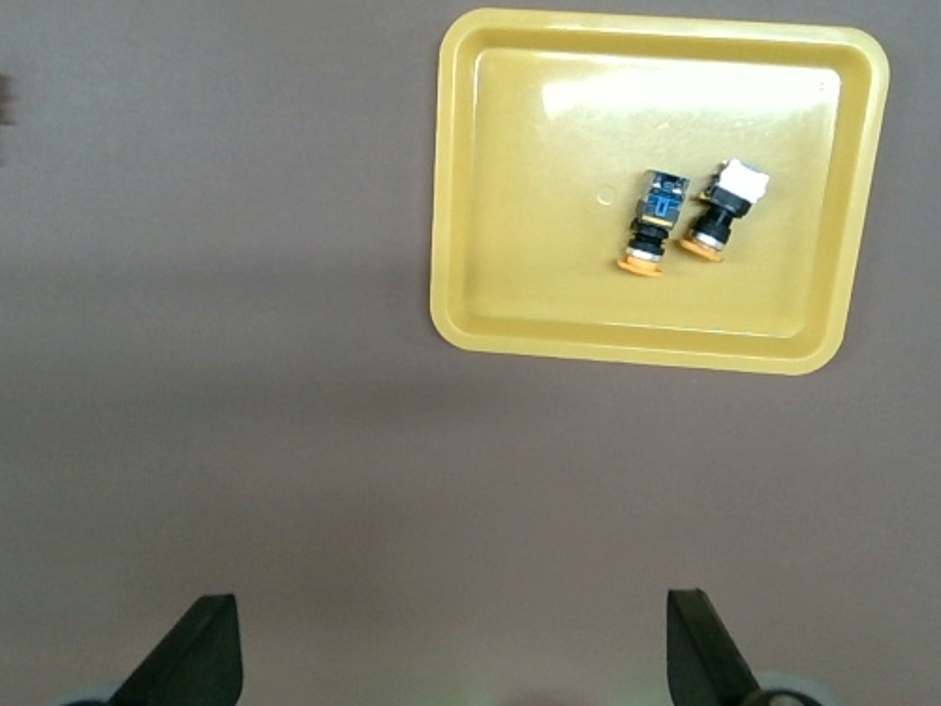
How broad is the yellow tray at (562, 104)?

33.1cm.

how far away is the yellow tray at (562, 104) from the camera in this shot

57.6cm.

